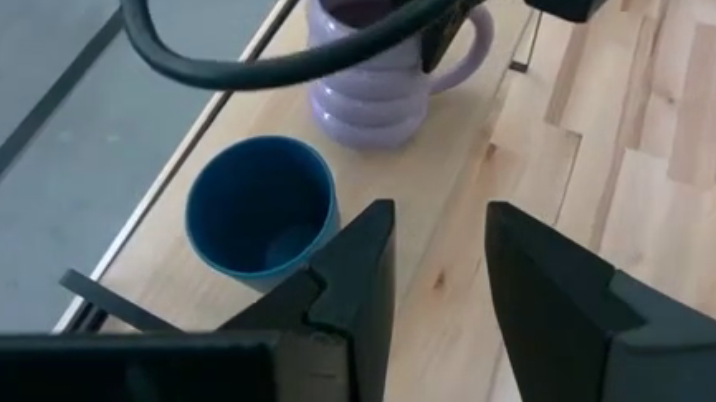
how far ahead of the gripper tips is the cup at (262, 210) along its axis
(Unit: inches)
7.8
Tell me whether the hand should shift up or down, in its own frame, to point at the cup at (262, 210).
down
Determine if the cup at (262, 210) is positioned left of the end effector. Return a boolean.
true
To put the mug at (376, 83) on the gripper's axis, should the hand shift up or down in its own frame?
down
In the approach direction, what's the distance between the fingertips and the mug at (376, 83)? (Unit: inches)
8.5
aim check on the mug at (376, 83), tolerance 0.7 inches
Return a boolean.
false
